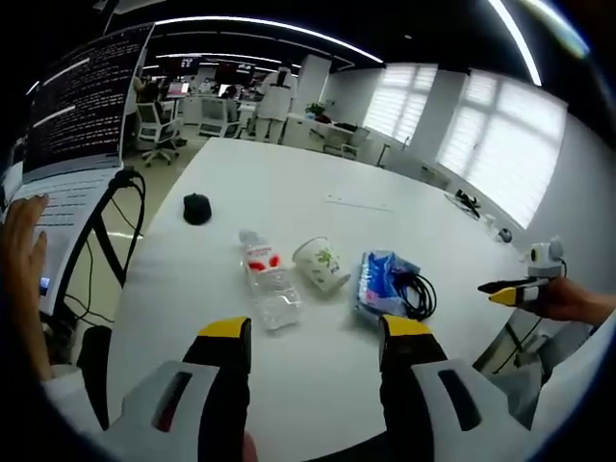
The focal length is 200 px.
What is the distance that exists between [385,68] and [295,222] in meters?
5.290

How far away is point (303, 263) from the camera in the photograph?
0.321 metres

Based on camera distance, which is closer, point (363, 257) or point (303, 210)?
point (363, 257)

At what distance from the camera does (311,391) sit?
191mm

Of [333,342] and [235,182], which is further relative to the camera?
[235,182]

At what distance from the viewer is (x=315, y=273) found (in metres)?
0.310

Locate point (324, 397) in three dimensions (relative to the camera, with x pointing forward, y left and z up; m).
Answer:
(0.188, -0.012, -0.205)

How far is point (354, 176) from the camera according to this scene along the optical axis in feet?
3.078

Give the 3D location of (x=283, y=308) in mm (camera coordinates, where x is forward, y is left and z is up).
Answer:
(281, 46, -115)

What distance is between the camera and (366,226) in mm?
561

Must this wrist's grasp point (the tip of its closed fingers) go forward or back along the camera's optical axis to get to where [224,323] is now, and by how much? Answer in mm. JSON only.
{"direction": "back", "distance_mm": 32}

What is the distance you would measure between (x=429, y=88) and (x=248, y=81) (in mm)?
3093

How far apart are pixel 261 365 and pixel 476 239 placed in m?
1.149

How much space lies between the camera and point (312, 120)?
3053mm

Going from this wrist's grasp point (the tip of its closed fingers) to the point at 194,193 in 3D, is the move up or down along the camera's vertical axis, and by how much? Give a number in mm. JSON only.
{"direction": "up", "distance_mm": 131}

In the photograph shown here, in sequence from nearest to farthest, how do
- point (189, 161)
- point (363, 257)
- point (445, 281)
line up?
point (363, 257)
point (445, 281)
point (189, 161)

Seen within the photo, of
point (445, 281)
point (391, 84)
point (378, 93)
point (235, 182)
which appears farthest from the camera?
point (378, 93)

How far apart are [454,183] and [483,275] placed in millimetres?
2370

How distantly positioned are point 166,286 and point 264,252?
168mm

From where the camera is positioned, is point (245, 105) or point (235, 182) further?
point (245, 105)

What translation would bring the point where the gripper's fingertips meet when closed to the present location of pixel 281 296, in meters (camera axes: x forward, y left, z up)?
(0.171, 0.048, -0.051)

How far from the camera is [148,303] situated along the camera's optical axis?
20.4 cm

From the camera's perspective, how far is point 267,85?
214.5cm

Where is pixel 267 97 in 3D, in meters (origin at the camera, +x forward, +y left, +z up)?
(2.230, 0.629, 1.744)

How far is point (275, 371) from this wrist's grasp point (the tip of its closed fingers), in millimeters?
153

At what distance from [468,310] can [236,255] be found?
1.814 ft

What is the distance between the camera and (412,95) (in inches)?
116.55
